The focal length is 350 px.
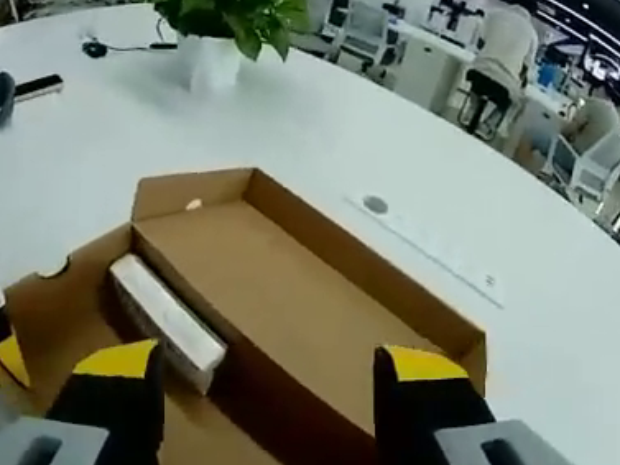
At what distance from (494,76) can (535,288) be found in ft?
6.986

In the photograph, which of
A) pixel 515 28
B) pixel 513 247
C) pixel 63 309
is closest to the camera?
pixel 63 309

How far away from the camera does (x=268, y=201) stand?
0.381 metres

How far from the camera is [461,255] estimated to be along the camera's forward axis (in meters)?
0.529

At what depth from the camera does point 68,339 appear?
0.246 meters

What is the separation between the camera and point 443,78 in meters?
2.703

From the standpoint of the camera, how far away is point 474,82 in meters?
2.182

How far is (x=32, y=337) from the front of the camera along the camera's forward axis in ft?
0.694

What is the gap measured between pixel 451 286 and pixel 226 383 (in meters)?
0.341

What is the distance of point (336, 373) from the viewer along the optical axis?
0.249m

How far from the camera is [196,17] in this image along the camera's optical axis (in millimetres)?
525

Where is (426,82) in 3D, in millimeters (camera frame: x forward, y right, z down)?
(2793, 1085, -1290)

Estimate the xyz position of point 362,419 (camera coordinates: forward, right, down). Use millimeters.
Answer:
(217, 41, 131)

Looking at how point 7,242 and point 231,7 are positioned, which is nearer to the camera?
point 7,242

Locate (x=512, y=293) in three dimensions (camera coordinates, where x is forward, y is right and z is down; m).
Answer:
(0.489, 0.328, 0.104)

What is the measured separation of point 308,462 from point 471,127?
271.1 cm

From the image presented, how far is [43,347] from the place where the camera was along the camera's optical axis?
0.735 ft

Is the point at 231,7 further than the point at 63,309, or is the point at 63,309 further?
the point at 231,7

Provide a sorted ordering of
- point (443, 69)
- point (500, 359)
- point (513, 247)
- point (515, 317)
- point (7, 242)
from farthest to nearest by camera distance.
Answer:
1. point (443, 69)
2. point (513, 247)
3. point (515, 317)
4. point (500, 359)
5. point (7, 242)

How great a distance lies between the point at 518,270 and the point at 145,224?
0.587 m

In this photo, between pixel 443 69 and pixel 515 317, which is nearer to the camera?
pixel 515 317

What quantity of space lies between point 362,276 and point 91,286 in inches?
10.11

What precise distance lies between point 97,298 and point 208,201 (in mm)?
150
